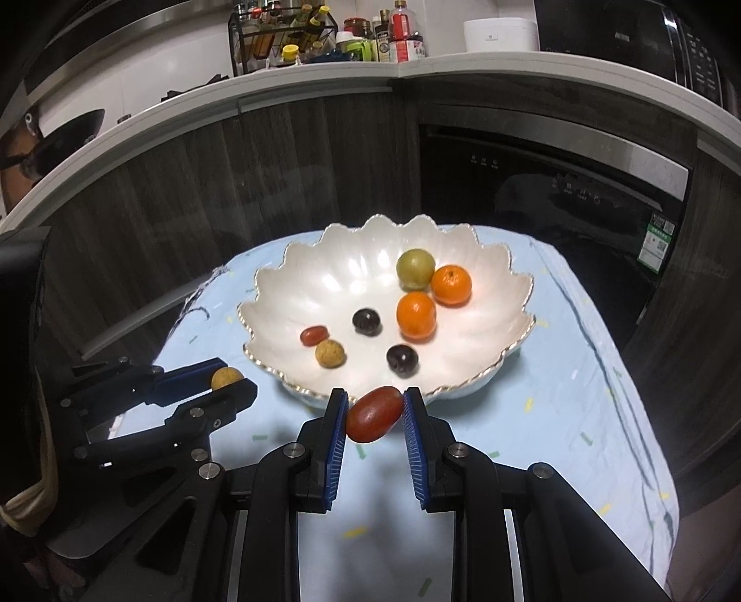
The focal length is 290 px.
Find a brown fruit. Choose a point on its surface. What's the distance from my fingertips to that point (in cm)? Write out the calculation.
Where the fingertips would meet: pixel (375, 398), depth ≈ 12.9 cm
Brown fruit: pixel (376, 410), depth ≈ 11.0 cm
Forward = object depth − fingertip depth = 11.0 − 12.9 = -1.9 cm
Right of the fingertips ≈ 0.0 cm
Down from the fingertips ≈ -0.1 cm
Straight-line distance = √(forward² + right² + down²) = √((-1.9)² + 0.0² + (-0.1)²) = 1.9 cm
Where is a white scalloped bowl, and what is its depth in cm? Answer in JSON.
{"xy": [323, 283], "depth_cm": 35.9}
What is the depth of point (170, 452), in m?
0.082
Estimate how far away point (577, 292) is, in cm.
30.7
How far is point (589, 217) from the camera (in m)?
0.347
